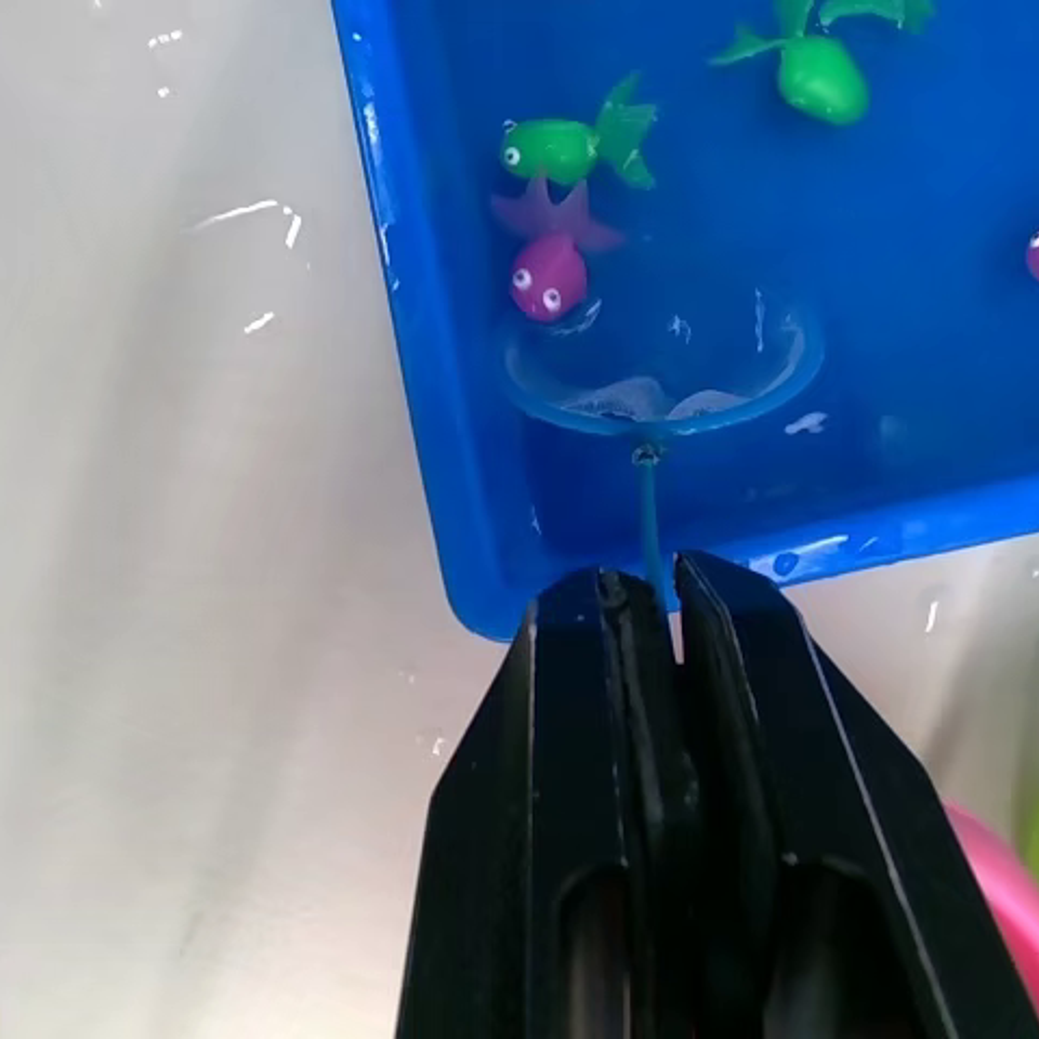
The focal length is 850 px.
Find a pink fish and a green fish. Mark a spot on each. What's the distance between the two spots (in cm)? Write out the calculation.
Pink fish: pixel (544, 271), depth ≈ 19.3 cm
Green fish: pixel (574, 146), depth ≈ 19.5 cm
Gap across the image ≈ 3.0 cm
Depth gap = 19.5 - 19.3 = 0.2 cm
Distance = √(gap across the image² + depth gap²) = √(3.0² + 0.2²) = 3.0 cm
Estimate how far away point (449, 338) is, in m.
0.164
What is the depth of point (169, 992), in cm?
24.2
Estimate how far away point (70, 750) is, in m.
0.243
